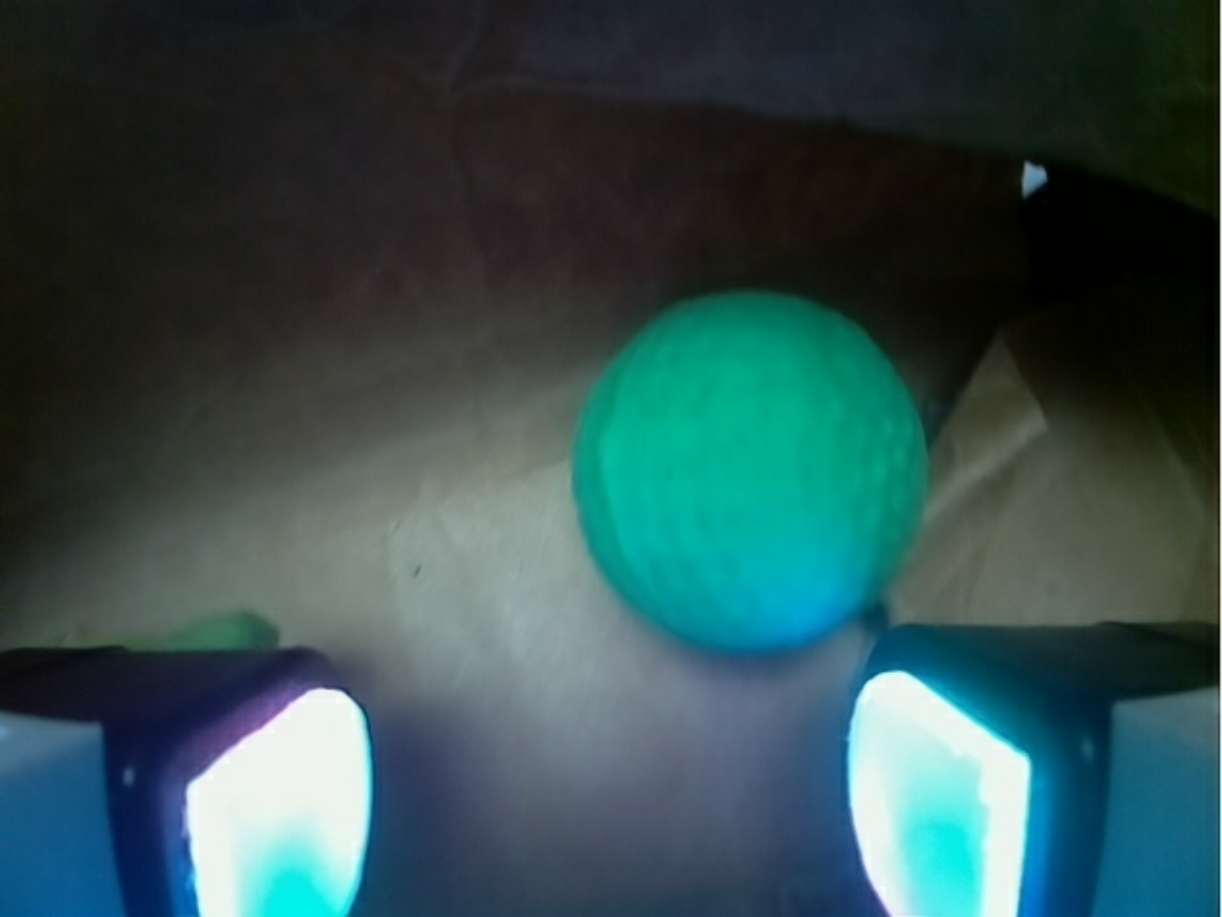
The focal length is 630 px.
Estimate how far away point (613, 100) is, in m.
0.087
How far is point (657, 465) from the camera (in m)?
0.062
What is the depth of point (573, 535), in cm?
9.6
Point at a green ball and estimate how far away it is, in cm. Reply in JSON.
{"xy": [751, 467], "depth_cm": 5.9}
